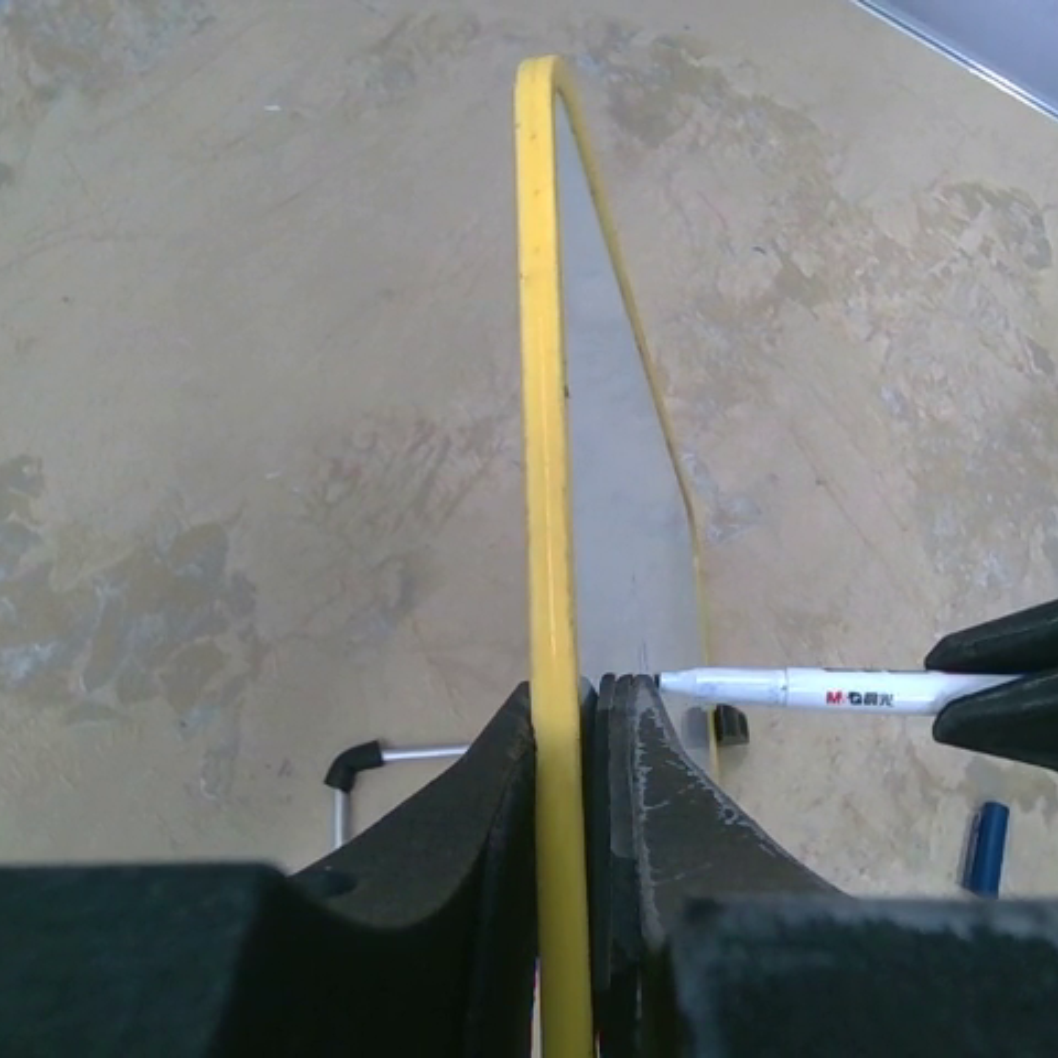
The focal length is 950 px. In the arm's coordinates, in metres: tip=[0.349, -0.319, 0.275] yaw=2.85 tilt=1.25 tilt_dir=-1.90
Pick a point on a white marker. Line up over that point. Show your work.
White marker: at (785, 688)
Where the gripper would land: (589, 692)
Error right in the picture: about 0.050 m
Error up in the picture: about 0.017 m
Picture right, in the arm's axes = (cos(yaw), sin(yaw)) = (cos(2.85), sin(2.85)) = (-0.958, 0.287)
Picture up, in the arm's axes = (-sin(yaw), cos(yaw)) = (-0.287, -0.958)
Move = error right * picture right + error up * picture up = 0.050 * (-0.958, 0.287) + 0.017 * (-0.287, -0.958) = (-0.053, -0.002) m
New position = tip + move = (0.349, -0.319) + (-0.053, -0.002) = (0.296, -0.321) m
Length of the move = sqrt((-0.053)^2 + (-0.002)^2) = 0.053 m
Lined up before the move (within 0.02 m)? 0.053 >= 0.02, so no
